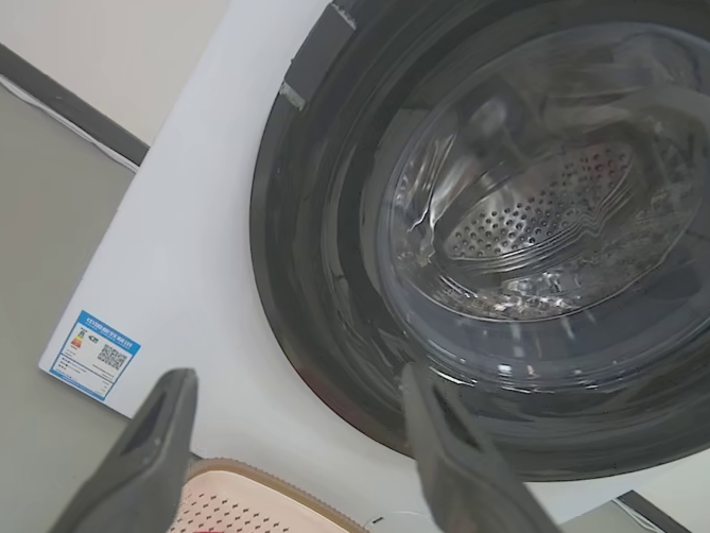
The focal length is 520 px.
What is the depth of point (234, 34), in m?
0.350
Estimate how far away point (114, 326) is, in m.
0.503
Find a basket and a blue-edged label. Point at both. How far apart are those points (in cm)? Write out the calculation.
Basket: at (240, 504), depth ≈ 52.8 cm
Blue-edged label: at (99, 350), depth ≈ 52.2 cm
Difference across the image ≈ 21.2 cm
Depth difference = 52.8 − 52.2 = 0.6 cm
Total distance = √(difference across the image² + depth difference²) = √(21.2² + 0.6²) = 21.2 cm
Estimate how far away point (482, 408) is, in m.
0.483
